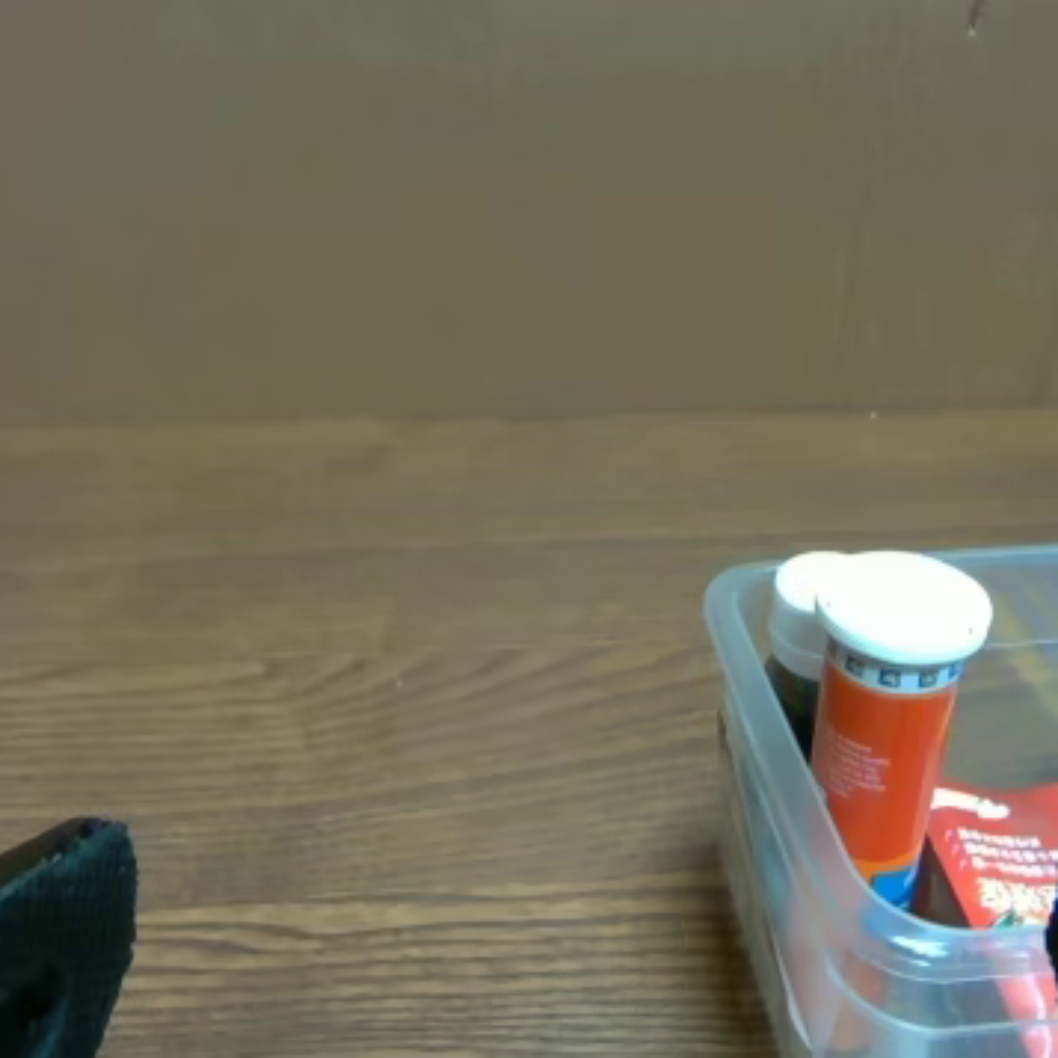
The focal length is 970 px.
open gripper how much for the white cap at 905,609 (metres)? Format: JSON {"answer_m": 0.032}
